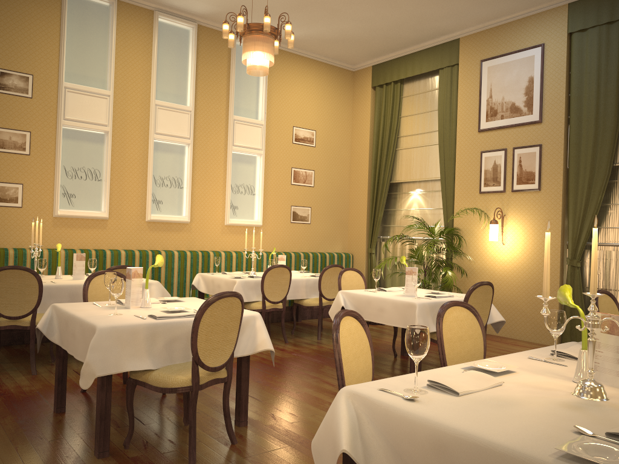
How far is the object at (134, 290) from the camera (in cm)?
371.7
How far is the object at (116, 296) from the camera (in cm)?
336.6
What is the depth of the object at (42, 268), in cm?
518.6
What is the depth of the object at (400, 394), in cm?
183.2
